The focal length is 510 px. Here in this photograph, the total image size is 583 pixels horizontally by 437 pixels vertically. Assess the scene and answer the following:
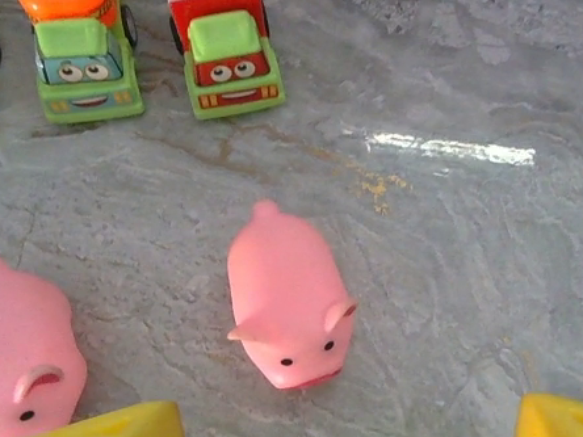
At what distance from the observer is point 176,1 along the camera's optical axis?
0.15 meters

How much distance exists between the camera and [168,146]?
17.4cm

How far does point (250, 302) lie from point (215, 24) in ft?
0.27

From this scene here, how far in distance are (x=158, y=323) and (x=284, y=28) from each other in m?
0.11

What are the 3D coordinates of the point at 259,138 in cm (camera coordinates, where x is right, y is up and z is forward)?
(-1.0, 2.7, 17.3)

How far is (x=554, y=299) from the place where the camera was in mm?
148

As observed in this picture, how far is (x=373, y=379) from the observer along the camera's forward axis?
0.14 metres

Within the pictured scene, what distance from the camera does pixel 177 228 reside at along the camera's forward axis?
0.536 feet

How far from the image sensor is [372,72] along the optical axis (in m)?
0.18

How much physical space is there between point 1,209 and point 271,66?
95 mm

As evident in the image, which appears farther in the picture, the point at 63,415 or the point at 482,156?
the point at 482,156

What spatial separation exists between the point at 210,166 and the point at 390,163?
0.192 ft

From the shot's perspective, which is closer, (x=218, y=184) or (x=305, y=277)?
(x=305, y=277)

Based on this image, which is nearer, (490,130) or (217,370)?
(217,370)

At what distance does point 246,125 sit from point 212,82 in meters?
0.02

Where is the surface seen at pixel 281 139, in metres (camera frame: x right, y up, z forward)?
(-0.003, 0.026, 0.172)

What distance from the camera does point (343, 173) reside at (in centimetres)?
16.7

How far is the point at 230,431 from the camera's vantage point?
14.2cm

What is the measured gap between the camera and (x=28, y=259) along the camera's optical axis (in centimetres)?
16.3

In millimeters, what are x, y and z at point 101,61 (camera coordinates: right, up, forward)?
(-55, 46, 157)

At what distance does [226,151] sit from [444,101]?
0.250 feet
